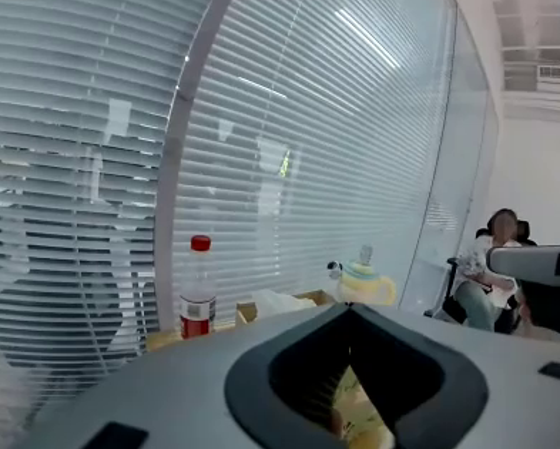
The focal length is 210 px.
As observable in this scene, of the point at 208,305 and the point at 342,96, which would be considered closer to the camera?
the point at 208,305

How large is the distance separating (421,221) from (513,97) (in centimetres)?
254.6

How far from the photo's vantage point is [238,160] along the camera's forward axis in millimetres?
437

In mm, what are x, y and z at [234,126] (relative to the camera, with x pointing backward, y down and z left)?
(-412, -190, 97)

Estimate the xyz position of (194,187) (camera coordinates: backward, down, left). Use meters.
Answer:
(-0.413, -0.067, 0.163)

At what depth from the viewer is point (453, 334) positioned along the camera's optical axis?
5.8 cm

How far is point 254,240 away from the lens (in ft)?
1.66

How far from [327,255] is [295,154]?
31.2cm

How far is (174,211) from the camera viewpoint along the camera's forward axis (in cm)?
40.1

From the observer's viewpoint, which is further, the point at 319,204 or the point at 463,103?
the point at 463,103

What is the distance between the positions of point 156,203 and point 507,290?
176.7cm

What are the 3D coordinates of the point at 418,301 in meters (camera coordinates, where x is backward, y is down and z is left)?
(-1.180, 0.538, -0.863)

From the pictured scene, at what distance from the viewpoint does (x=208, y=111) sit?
38.1cm

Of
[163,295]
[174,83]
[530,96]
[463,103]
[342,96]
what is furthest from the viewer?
[530,96]

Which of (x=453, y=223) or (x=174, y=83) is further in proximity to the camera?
(x=453, y=223)

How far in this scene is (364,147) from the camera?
59.2 centimetres

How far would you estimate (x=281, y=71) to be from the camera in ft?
1.35

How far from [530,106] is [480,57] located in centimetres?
152.6

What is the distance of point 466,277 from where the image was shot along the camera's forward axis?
3.561 ft

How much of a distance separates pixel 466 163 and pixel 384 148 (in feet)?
3.55

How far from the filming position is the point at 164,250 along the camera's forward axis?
408 mm

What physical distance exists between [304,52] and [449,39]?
104.6cm

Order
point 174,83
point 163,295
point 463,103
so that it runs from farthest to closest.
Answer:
1. point 463,103
2. point 163,295
3. point 174,83
